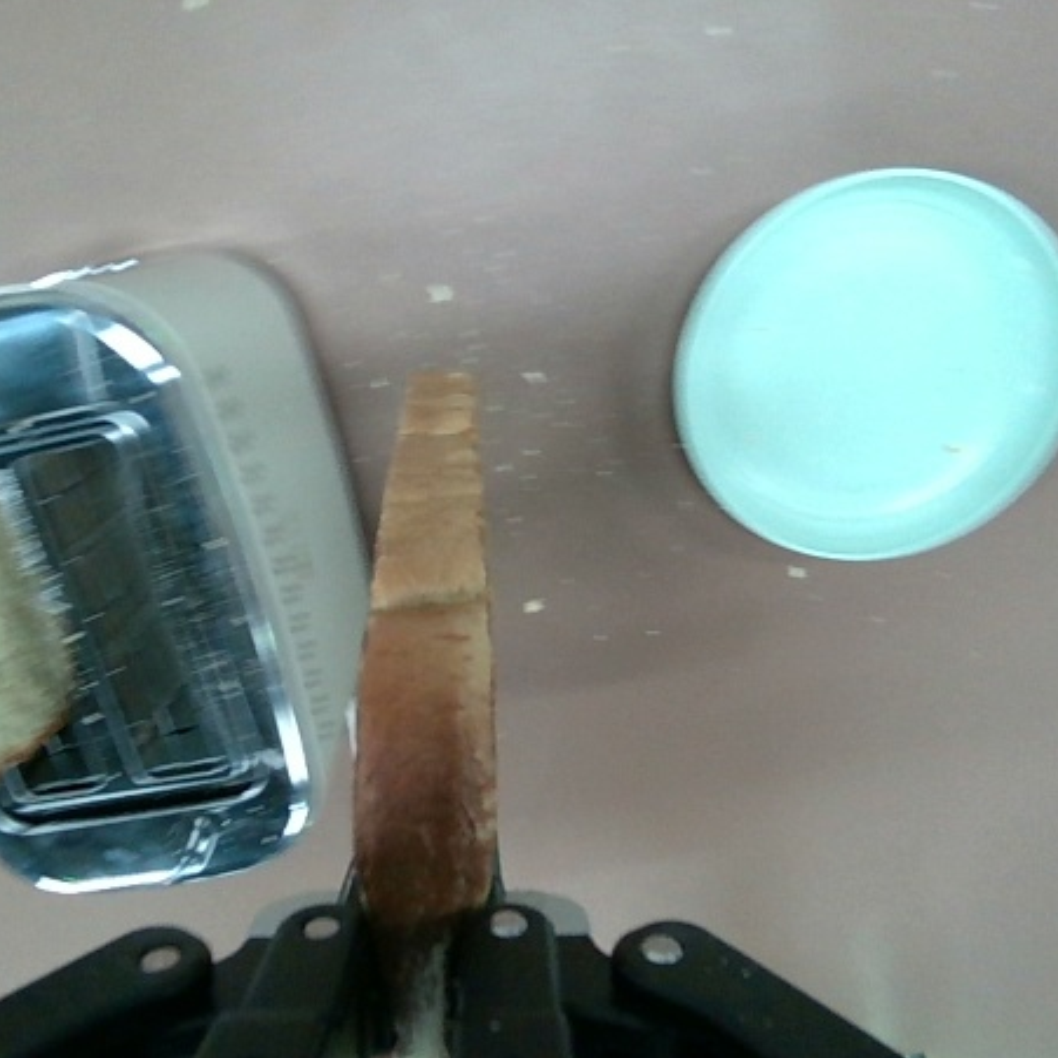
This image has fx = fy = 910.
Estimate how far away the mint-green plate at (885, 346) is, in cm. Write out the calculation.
Actual size ≈ 19.8 cm
Edges: (880, 172), (880, 557)
Size in pixels = 557 - 172 = 385 px
Distance from the camera = focal length × actual size / size in pixels = 910 × 19.8 / 385 = 46.8 cm
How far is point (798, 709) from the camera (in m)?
0.550
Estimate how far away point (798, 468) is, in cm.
49.1
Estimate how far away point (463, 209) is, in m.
0.457
